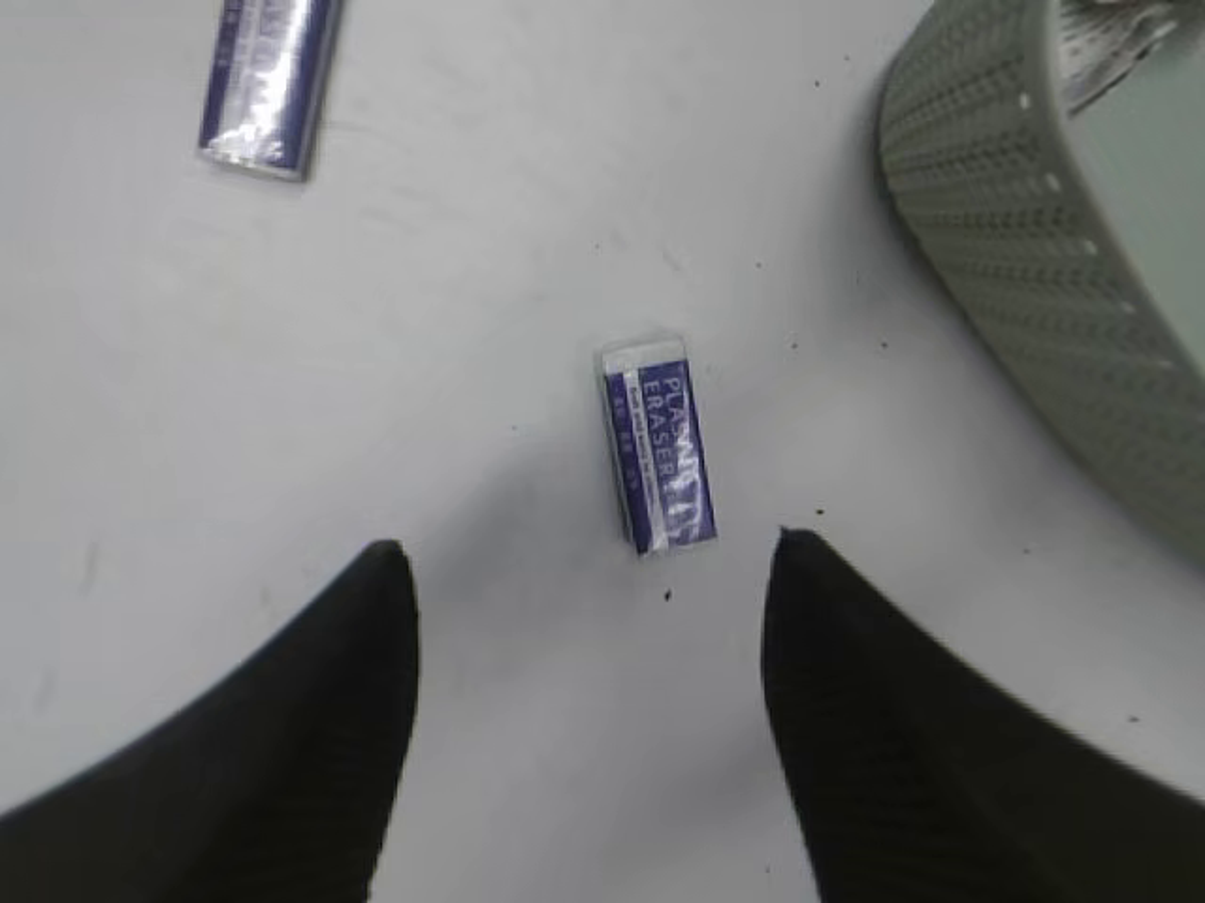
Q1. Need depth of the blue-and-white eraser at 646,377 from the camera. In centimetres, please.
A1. Approx. 21.6 cm.

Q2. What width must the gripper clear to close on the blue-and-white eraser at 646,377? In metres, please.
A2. Approx. 0.021 m.

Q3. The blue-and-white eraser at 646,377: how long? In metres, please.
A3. Approx. 0.049 m.

